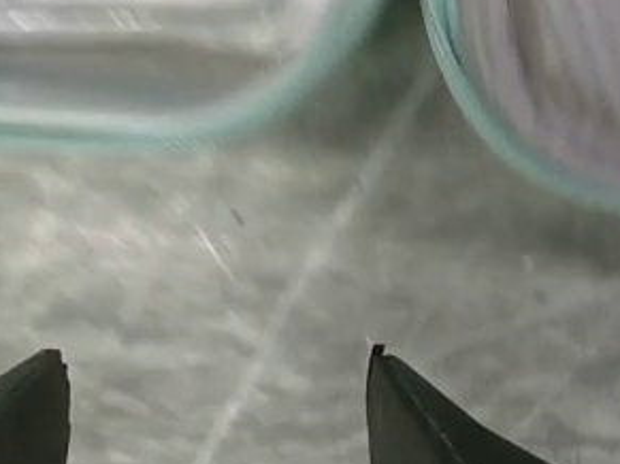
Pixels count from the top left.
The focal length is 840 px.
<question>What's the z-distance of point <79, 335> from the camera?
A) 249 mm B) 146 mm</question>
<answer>A</answer>
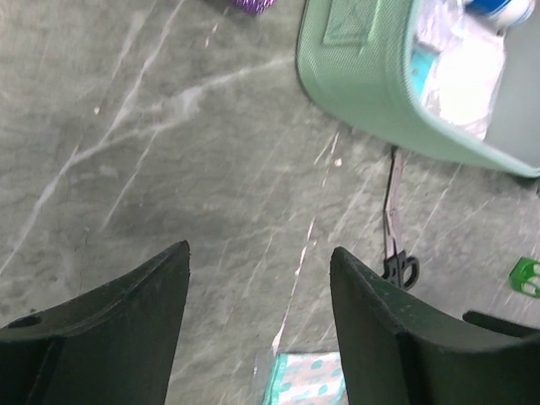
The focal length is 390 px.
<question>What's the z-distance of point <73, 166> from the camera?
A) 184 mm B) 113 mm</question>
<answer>A</answer>
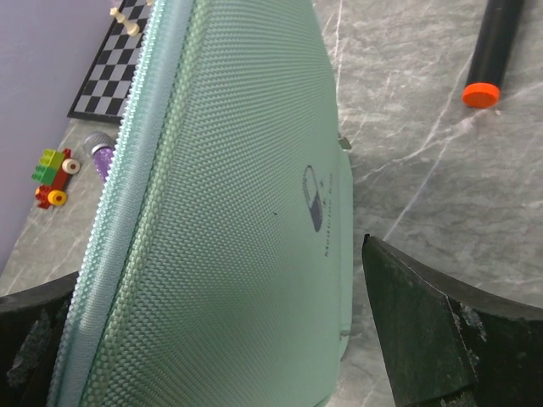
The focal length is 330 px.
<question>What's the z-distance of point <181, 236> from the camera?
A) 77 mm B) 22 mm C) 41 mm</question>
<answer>A</answer>
